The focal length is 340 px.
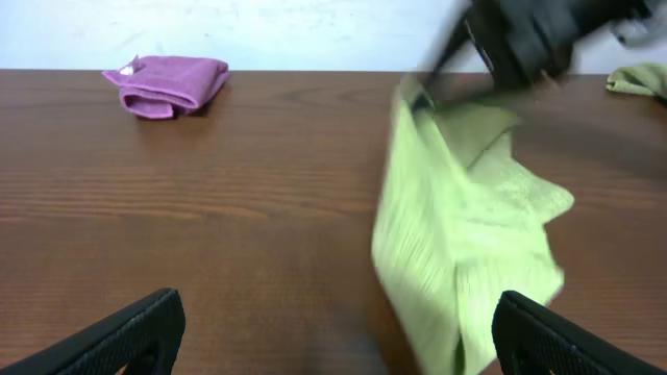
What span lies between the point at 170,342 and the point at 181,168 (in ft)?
1.05

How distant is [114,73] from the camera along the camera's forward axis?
0.44 meters

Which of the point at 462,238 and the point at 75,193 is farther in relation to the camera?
the point at 75,193

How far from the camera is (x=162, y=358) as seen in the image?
0.280 ft

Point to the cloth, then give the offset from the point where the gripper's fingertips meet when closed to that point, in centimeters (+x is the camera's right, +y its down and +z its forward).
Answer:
[459,240], offset (10.6, 1.1, 19.5)

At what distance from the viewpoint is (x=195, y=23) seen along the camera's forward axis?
56.3 centimetres

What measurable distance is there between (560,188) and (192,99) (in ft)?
1.47

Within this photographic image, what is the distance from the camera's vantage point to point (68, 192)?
342mm

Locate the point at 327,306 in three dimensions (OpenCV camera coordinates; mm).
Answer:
(-7, 89, 254)

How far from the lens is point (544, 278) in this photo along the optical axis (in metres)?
0.27

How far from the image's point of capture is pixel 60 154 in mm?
389

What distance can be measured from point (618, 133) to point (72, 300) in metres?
0.64

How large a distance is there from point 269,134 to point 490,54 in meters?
0.29

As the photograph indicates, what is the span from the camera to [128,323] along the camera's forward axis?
72 mm

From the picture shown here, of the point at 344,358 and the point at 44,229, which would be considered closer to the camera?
the point at 344,358

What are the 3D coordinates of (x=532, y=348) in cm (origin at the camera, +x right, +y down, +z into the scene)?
(4.5, 3.7, 7.8)

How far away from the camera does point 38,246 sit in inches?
11.40
